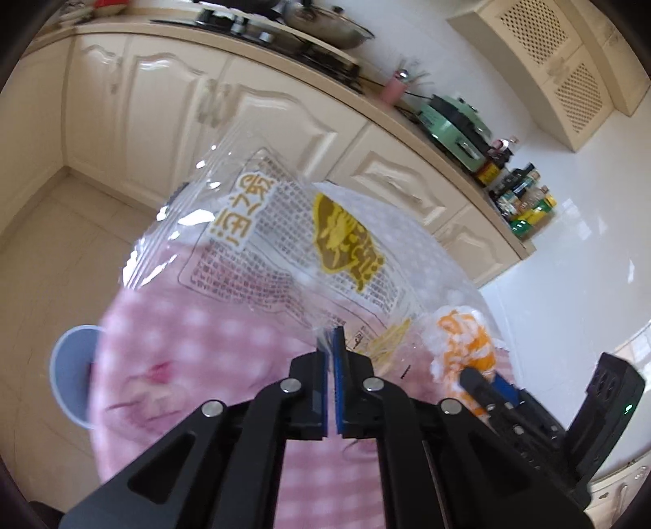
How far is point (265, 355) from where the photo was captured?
158mm

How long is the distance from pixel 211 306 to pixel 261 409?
0.363ft

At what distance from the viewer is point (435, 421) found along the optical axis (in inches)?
2.51

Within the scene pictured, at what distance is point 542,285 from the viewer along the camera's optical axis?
68.3 cm

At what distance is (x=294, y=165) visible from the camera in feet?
2.172

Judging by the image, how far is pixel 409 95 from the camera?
2.761 ft

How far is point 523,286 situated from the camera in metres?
0.760

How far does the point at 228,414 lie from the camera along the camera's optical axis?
0.064 metres

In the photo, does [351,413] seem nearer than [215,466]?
No

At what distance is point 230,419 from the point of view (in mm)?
64

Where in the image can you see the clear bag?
[285,228]

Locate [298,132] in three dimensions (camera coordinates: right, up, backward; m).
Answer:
(-0.079, 0.367, -0.583)

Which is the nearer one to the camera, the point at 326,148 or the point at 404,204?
the point at 326,148

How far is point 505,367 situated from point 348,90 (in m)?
0.671

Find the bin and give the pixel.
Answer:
(71, 374)

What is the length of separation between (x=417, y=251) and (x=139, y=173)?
3.152ft

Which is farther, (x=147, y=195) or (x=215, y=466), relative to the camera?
(x=147, y=195)

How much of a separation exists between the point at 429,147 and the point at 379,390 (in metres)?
0.667

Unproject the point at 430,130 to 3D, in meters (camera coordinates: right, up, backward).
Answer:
(0.341, 0.471, -0.684)
